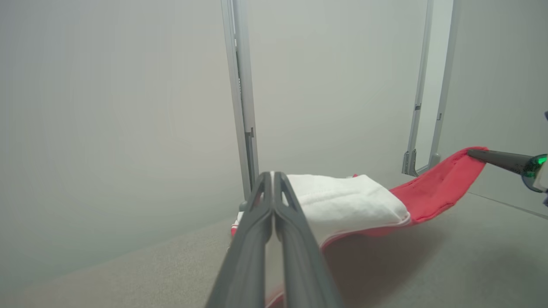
- Now determine: the spot at (326, 60) or the spot at (201, 212), which is farther from the camera?
= spot at (326, 60)
- Okay, the spot at (36, 141) versus the spot at (219, 206): which one's closer to the camera?
= spot at (36, 141)
- Let me know the depth of the spot at (322, 102). (Unit: centimeters) A rough figure will do.
= 83
- For this image, determine the depth of the spot at (318, 170). (Unit: centimeters) A rough figure will do.
= 90
- How far is the spot at (269, 65) from the spot at (322, 102), in centimeters? A rough figure will do.
= 25
